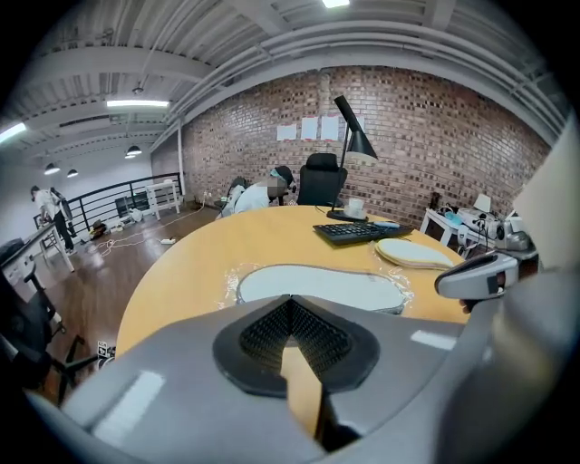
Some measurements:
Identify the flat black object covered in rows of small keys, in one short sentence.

It is a keyboard.

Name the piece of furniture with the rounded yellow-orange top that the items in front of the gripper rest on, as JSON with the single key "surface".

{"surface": "table"}

how far is it the spot at (322, 285) to the point at (278, 194)

1.17 m

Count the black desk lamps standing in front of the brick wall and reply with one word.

One

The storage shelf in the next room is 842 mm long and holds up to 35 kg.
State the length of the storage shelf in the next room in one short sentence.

The storage shelf is 842 mm long.

